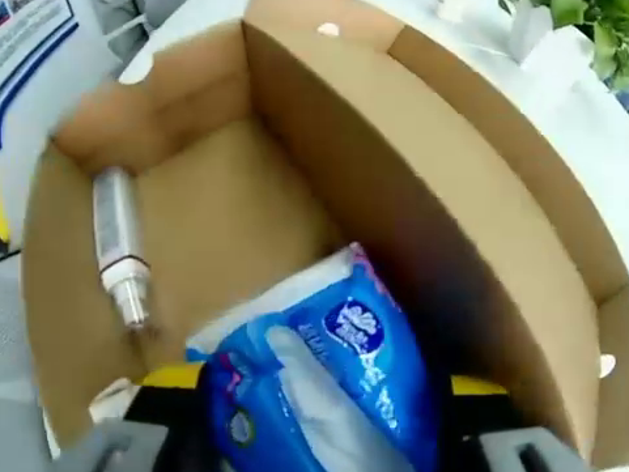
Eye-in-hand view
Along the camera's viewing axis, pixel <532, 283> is 7cm out.
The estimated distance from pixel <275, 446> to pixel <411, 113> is 15cm.
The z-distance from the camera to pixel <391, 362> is 8cm.
